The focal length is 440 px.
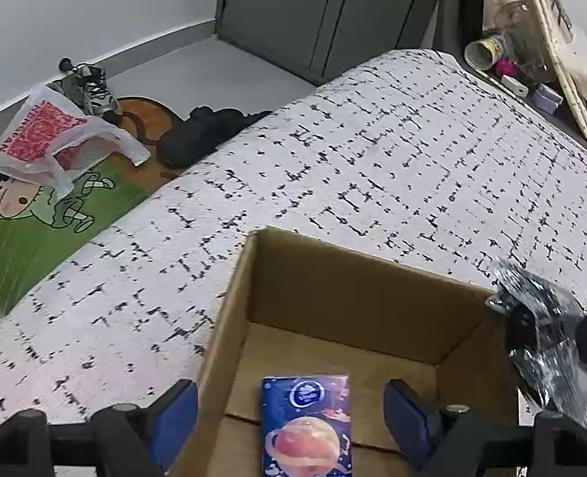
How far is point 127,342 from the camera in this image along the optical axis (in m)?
0.262

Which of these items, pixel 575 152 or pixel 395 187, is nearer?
pixel 395 187

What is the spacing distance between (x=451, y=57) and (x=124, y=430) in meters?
0.753

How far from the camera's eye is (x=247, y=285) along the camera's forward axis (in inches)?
9.34

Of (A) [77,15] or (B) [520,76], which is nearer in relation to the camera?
(B) [520,76]

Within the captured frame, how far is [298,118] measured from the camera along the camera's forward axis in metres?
0.449

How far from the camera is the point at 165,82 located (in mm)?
1285

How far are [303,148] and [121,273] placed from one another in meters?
0.211

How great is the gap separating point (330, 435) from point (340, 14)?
130.3cm

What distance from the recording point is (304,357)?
0.282 meters

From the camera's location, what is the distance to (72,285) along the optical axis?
0.276 m

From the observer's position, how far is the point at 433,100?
1.795 ft

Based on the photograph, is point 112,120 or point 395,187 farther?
point 112,120

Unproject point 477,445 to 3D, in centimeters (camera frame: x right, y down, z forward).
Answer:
(3.9, 4.2, 7.7)

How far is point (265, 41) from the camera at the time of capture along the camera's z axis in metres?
1.449

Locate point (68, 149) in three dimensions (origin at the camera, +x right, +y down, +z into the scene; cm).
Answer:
(-51.2, -21.5, 88.9)

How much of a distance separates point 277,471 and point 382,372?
10.5cm

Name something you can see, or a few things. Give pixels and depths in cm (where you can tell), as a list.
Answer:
- crinkly dark packet [532, 327]
- tissue pack [305, 434]: 21.6 cm
- cardboard box [233, 303]: 20.5 cm
- bed [412, 158]: 43.9 cm
